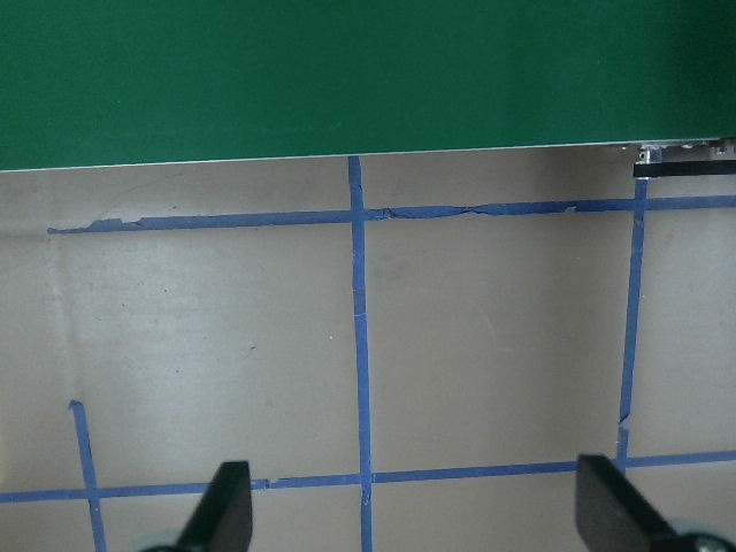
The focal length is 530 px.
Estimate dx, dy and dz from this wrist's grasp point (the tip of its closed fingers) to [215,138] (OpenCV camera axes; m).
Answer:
(-0.113, -0.148, 0.191)

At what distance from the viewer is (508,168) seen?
1.429 feet

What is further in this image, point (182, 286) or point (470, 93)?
point (182, 286)

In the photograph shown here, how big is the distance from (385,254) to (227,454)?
0.747 feet

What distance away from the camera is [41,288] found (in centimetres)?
43.8

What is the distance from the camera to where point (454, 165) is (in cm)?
43.3

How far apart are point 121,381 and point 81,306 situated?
0.07 m

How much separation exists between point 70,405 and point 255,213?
0.23 metres

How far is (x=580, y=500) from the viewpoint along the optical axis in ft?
0.47

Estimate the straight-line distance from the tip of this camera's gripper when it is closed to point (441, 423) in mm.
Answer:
331

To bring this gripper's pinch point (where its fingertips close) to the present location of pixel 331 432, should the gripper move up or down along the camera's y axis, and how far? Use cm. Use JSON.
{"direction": "down", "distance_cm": 8.2}

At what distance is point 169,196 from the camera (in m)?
0.43

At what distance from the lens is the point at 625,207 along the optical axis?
44.7 cm

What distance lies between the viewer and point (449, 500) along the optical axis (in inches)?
19.47

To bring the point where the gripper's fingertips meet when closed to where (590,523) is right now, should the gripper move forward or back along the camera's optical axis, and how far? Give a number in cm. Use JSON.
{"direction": "back", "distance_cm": 2.5}

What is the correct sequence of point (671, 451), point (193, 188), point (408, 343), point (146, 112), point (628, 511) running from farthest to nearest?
point (671, 451)
point (408, 343)
point (193, 188)
point (146, 112)
point (628, 511)

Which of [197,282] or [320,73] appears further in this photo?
[197,282]

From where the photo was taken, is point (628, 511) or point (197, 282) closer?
point (628, 511)

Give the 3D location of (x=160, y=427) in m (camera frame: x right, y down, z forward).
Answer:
(-0.184, 0.132, 0.468)

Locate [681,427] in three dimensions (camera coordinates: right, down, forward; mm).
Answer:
(286, 139, 491)

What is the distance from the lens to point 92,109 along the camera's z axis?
345 millimetres

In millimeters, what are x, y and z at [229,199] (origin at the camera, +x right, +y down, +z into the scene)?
(-113, -62, 431)

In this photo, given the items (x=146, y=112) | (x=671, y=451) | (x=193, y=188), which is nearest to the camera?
(x=146, y=112)

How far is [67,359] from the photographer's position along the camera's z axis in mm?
451

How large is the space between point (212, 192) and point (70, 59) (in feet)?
0.43

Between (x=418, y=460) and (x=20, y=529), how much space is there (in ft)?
1.20

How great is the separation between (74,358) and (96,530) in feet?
0.55
